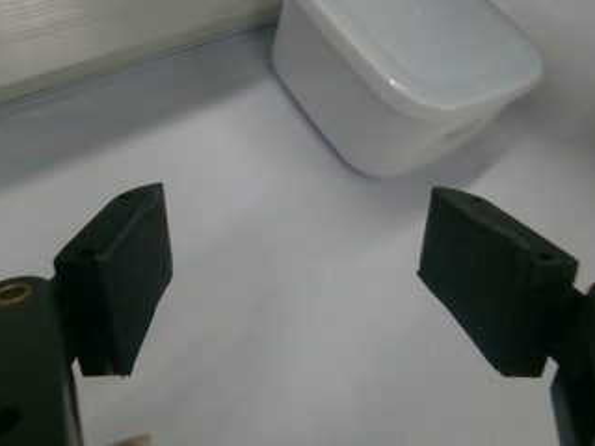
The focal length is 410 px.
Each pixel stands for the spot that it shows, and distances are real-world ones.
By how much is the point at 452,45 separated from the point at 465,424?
17.8cm

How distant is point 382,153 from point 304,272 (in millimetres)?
78

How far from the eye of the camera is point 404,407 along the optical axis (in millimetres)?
174

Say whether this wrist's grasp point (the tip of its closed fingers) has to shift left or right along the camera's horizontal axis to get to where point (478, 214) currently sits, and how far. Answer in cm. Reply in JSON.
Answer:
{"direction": "right", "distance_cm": 4.3}

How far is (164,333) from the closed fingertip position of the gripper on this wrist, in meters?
0.088

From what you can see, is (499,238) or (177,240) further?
(177,240)

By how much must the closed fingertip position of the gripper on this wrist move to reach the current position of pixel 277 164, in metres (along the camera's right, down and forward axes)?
(-0.008, -0.027, 0.113)

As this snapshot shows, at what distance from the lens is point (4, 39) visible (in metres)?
0.190

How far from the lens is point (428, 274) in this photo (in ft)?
0.369

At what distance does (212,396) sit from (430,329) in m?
0.107

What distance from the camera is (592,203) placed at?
285 millimetres

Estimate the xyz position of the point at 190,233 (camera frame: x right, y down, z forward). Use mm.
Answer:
(-50, 5, 185)

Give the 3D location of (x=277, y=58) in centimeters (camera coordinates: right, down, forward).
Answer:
(-1.2, -10.1, 24.7)

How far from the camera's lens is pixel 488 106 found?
7.88 inches

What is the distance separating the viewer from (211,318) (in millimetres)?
168

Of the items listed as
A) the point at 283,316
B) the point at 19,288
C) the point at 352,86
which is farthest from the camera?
the point at 352,86

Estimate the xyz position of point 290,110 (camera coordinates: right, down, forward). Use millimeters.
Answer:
(-4, -68, 244)

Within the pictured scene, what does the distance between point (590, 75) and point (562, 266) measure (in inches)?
15.34

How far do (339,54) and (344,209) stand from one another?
0.258ft

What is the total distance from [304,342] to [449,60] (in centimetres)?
15.0

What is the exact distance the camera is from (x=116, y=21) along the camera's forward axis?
0.713 ft

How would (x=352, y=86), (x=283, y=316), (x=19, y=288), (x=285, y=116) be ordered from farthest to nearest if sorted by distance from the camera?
(x=285, y=116)
(x=352, y=86)
(x=283, y=316)
(x=19, y=288)

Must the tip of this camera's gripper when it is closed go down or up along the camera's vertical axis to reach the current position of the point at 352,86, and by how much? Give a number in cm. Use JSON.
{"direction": "up", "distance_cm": 6.5}

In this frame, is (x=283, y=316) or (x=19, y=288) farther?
(x=283, y=316)

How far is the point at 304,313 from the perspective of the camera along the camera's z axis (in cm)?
18.2

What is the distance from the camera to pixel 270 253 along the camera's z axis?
192mm
